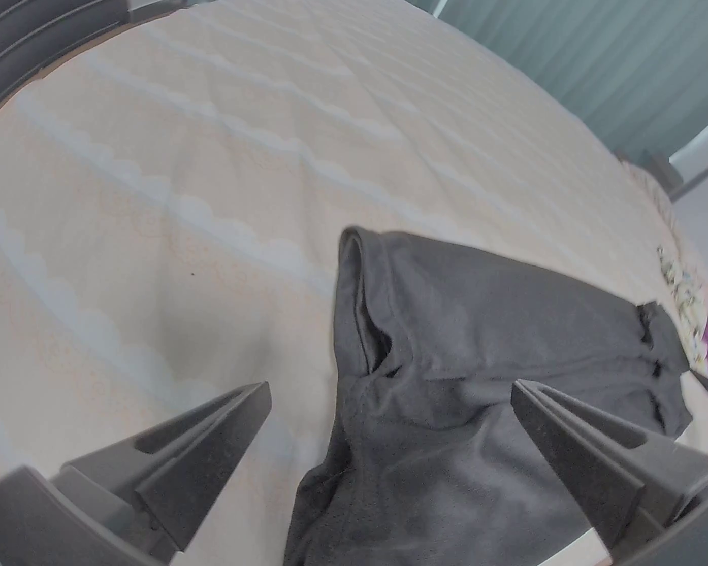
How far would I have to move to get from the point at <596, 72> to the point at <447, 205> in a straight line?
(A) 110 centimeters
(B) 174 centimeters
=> B
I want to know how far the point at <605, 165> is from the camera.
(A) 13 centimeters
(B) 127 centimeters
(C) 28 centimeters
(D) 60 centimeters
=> D
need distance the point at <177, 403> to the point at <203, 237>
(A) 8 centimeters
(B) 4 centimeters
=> A
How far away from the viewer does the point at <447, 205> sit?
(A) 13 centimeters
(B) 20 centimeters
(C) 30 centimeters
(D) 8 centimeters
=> B
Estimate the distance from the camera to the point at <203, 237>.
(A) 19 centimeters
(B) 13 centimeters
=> B
